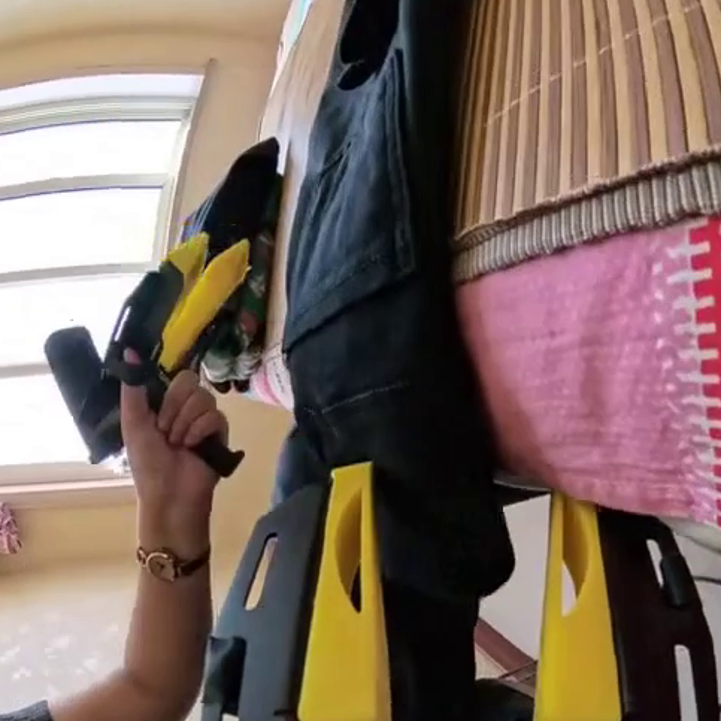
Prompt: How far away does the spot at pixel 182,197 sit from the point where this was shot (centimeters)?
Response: 171.9 cm

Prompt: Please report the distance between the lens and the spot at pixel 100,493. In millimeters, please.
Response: 1621 mm

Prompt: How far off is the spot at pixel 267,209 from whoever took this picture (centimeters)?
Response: 66.6 cm

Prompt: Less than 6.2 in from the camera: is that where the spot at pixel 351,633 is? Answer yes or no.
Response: yes

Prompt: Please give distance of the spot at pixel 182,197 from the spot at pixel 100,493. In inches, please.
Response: 49.8 in

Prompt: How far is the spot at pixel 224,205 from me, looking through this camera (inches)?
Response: 24.2 in

